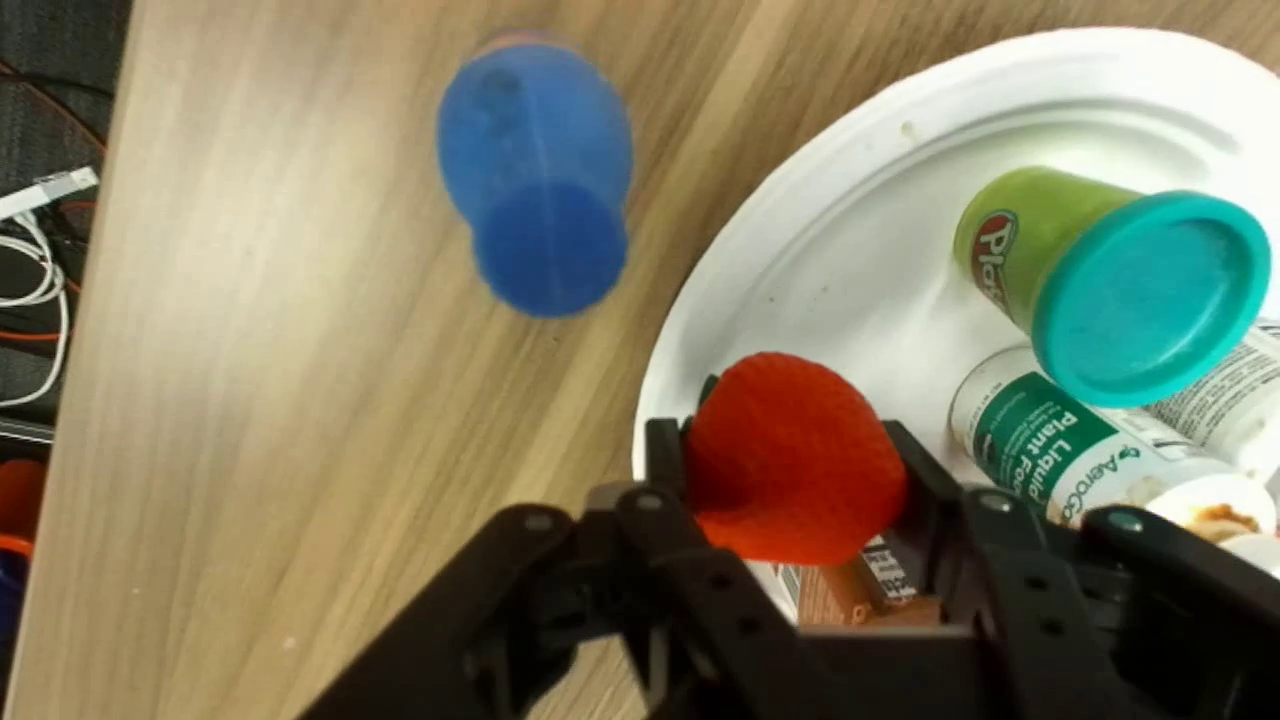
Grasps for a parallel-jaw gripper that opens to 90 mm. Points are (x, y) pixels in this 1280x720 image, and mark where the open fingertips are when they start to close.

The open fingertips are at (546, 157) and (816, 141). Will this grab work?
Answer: No

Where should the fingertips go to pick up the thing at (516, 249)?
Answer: [[399, 193], [677, 164]]

